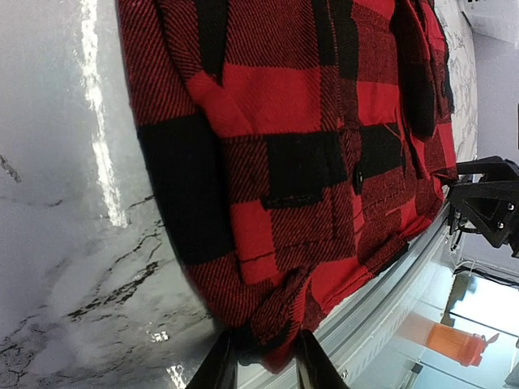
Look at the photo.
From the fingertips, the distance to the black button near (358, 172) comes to 0.074m.
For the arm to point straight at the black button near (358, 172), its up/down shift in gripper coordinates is 0.054m up.
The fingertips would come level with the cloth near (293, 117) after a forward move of 0.016m.
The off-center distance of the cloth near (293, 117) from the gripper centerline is 0.007m to the right.
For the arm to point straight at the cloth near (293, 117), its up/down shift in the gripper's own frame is 0.077m up.
